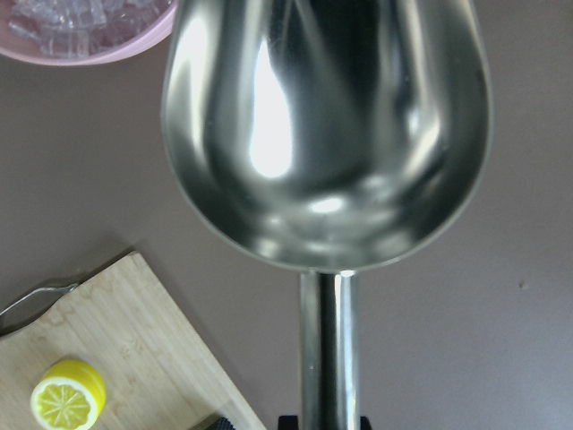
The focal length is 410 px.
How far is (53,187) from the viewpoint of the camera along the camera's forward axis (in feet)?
1.193

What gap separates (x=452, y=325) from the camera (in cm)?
37.2

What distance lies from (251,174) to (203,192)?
0.014m

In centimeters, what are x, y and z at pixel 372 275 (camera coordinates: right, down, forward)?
(7.5, 5.5, 36.7)

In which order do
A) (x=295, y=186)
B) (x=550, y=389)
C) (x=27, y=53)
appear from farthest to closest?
(x=550, y=389)
(x=27, y=53)
(x=295, y=186)

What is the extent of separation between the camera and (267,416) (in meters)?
0.390

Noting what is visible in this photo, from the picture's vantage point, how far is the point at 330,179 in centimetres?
11.3

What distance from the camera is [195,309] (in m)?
0.376

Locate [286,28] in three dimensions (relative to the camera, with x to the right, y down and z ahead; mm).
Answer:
(0, -52, 117)

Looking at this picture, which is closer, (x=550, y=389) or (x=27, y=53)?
(x=27, y=53)

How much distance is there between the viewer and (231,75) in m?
0.118

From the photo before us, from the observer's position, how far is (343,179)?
0.369 ft

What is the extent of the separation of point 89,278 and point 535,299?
40.0 centimetres

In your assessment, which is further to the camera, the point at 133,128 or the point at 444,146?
the point at 133,128

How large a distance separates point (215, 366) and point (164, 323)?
61 millimetres

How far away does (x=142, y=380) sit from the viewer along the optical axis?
14.59 inches

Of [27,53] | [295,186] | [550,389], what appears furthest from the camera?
[550,389]

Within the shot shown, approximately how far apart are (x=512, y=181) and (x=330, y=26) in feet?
0.970

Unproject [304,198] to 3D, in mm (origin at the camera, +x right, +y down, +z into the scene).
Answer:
(5, -4, 112)

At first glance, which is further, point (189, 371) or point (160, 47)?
point (189, 371)

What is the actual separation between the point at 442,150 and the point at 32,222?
0.372 m

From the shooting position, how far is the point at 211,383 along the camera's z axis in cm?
36.9

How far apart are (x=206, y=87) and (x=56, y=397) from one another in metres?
0.350
